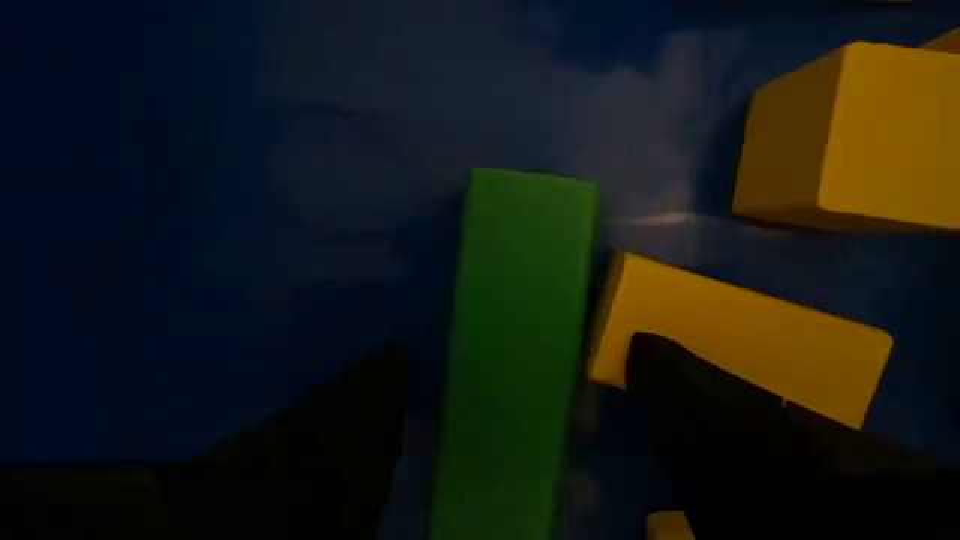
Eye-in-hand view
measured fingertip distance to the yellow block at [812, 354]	2.4 inches
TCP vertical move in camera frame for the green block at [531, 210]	Up
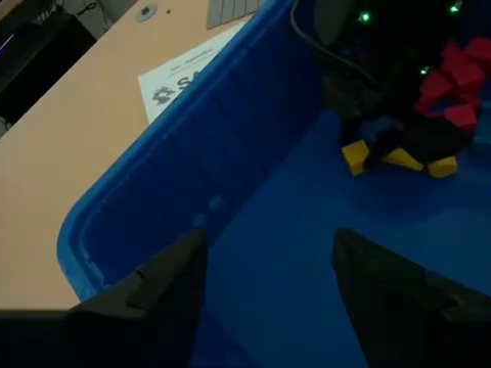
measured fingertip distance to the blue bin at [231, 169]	12.7 inches
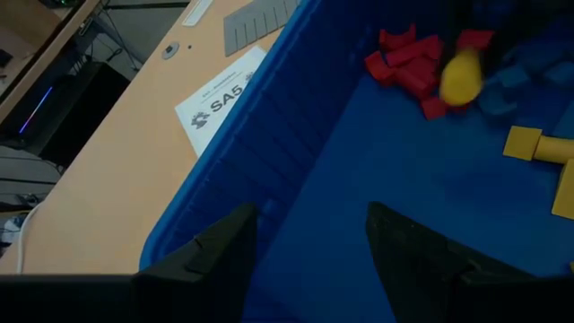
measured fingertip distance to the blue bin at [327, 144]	16.1 inches
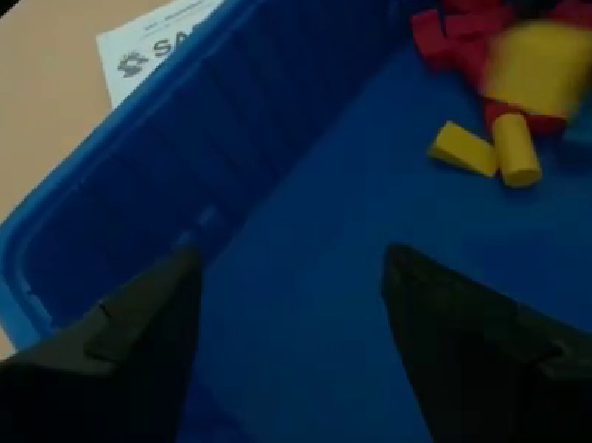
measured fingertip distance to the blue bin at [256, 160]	13.9 inches
